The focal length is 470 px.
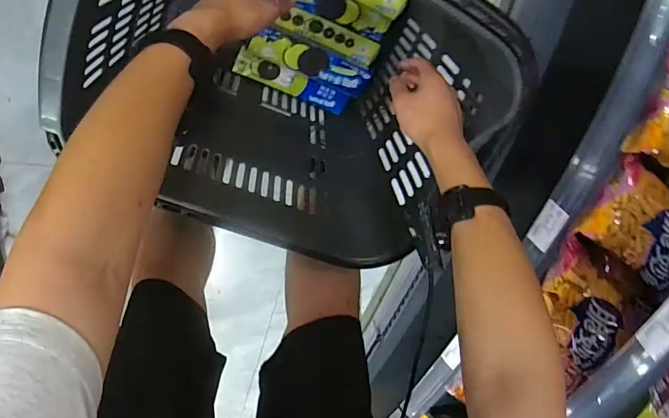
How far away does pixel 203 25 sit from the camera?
1.222 ft

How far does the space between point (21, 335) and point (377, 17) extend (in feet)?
2.497

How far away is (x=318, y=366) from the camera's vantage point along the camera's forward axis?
572 millimetres

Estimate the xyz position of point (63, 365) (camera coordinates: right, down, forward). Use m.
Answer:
(-0.121, 0.069, 0.179)

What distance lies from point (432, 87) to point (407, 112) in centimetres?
4.9

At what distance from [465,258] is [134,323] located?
379 millimetres

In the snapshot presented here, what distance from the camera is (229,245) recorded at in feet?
4.412

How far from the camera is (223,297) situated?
1.390 meters

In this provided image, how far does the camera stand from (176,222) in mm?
691

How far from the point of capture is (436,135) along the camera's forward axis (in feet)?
1.569

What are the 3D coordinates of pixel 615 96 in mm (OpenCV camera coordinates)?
(411, -174, 584)

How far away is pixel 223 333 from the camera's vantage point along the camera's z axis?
144.9 centimetres

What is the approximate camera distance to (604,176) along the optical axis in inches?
24.32

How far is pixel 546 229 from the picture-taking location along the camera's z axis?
2.345 ft

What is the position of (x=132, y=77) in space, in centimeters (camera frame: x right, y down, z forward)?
(-13.7, -9.7, 30.1)
